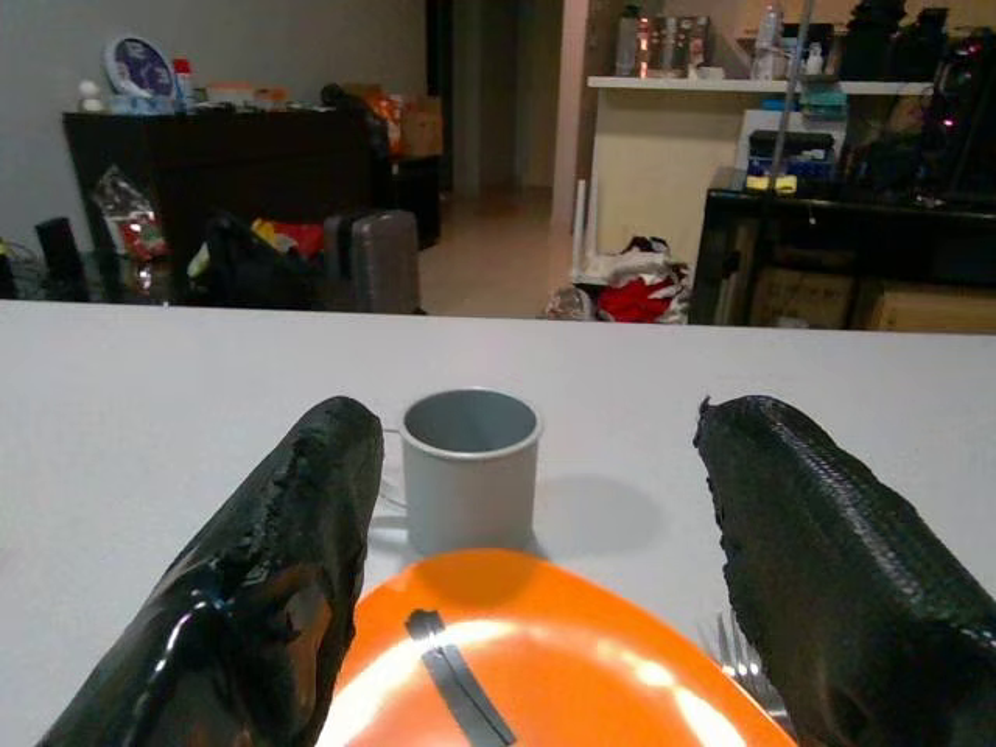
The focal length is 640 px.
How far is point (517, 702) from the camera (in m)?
0.276
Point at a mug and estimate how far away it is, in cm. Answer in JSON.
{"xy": [469, 466], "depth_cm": 32.7}
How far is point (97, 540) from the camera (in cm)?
37.1
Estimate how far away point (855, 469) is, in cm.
7.2
